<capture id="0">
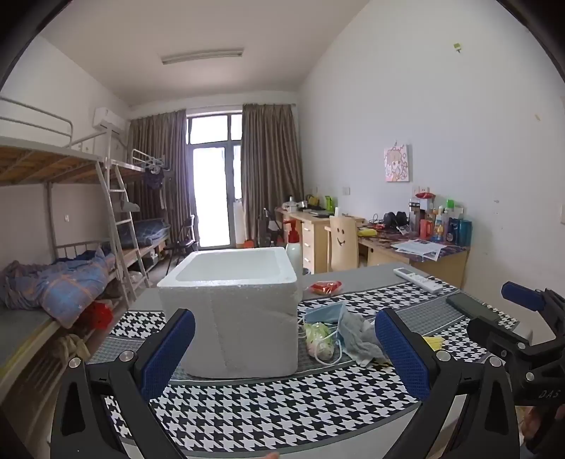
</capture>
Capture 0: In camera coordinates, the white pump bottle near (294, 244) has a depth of 49.9cm.
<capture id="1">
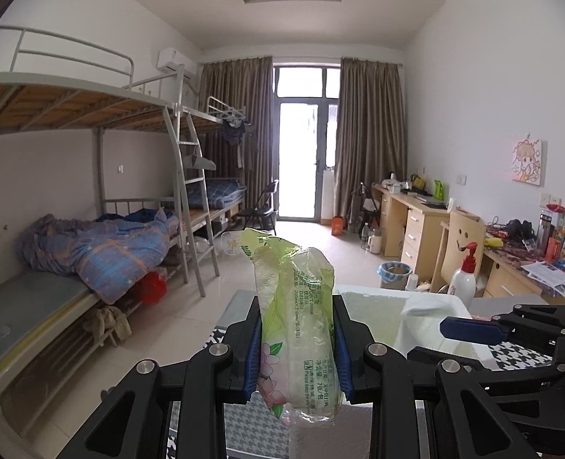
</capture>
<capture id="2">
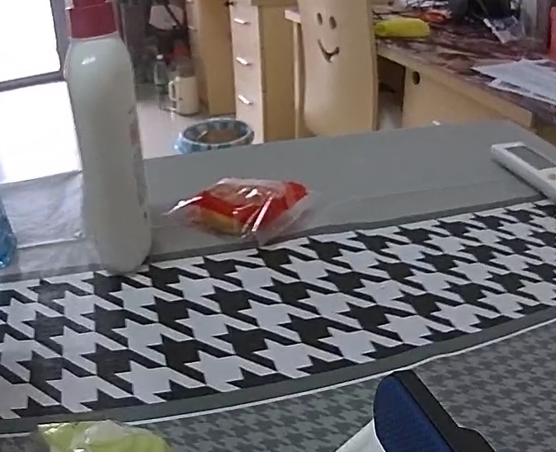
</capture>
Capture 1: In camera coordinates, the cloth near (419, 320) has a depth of 23.4cm.
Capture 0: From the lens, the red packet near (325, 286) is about 54.9cm away.
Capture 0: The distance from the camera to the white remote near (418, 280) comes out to 54.5cm.
